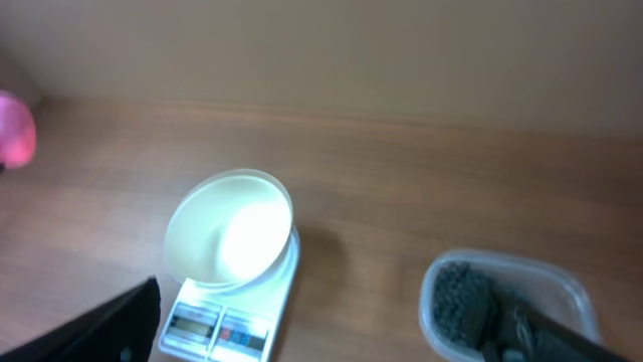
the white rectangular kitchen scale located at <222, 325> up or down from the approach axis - down
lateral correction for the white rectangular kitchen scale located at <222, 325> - left by 127 mm
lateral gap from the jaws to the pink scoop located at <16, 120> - left by 298 mm
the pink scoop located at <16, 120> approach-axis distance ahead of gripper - 238 mm
